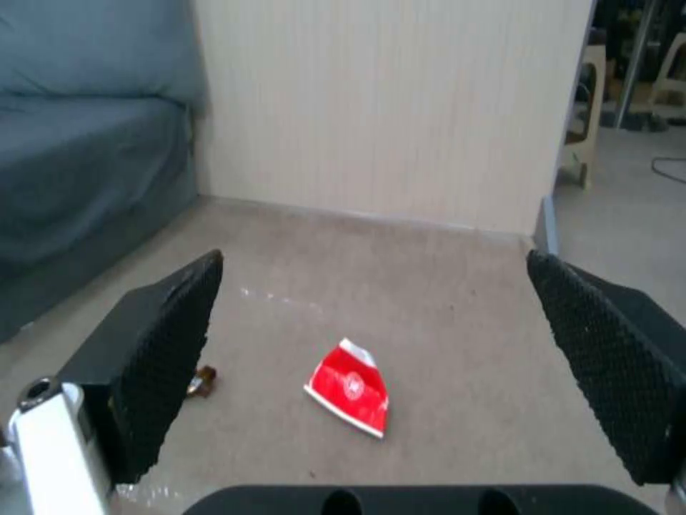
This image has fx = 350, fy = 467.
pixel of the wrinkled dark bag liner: Not visible
